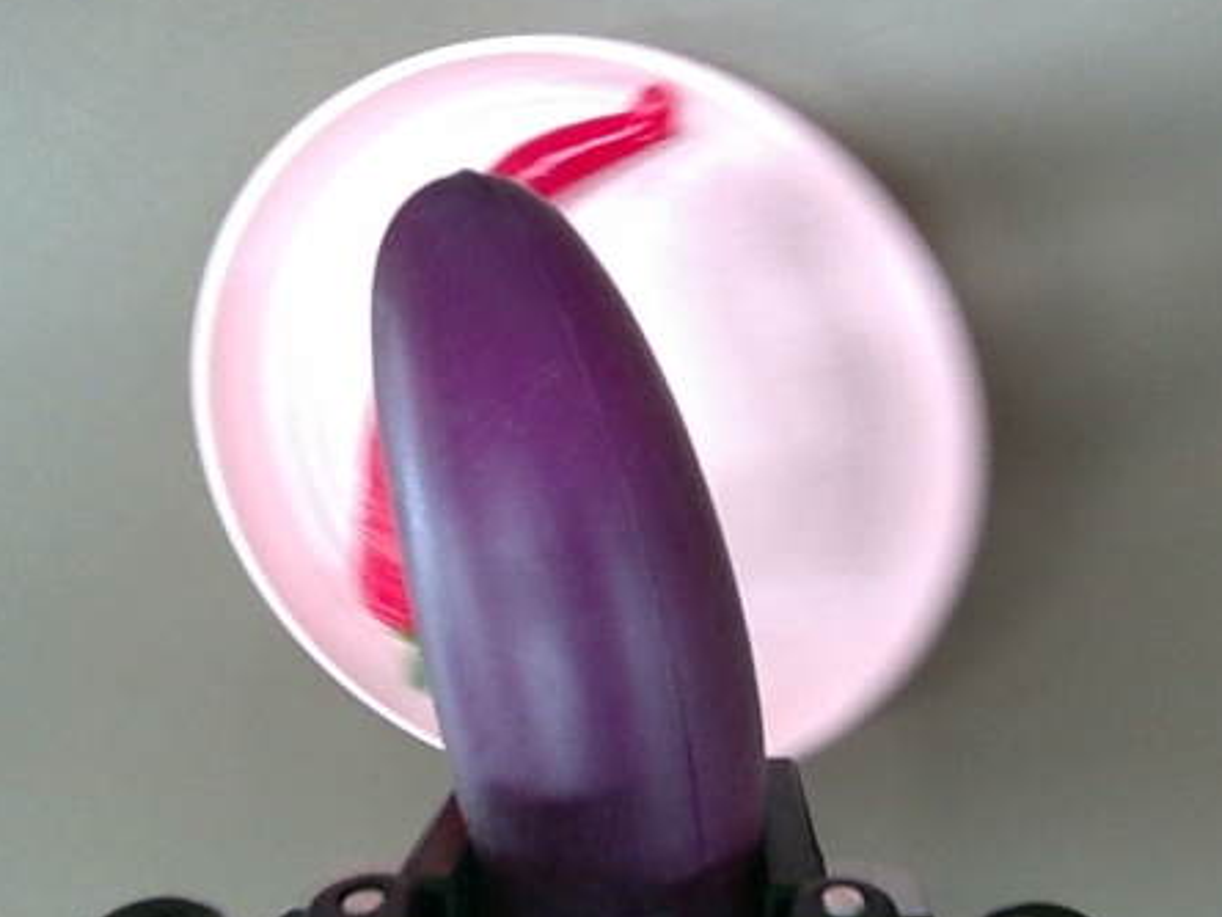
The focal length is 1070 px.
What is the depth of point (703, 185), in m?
0.26
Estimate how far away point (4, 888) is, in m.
0.39
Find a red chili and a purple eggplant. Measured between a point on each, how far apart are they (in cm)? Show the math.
Red chili: at (573, 152), depth ≈ 25.6 cm
Purple eggplant: at (568, 565), depth ≈ 11.5 cm
Gap in the image plane ≈ 8.0 cm
Depth gap = 25.6 - 11.5 = 14.1 cm
Total distance = sqrt(gap in the image plane^2 + depth gap^2) = sqrt(8.0^2 + 14.1^2) = 16.2 cm
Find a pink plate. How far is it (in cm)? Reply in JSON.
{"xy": [794, 309], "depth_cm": 26.1}
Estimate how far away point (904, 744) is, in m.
0.31
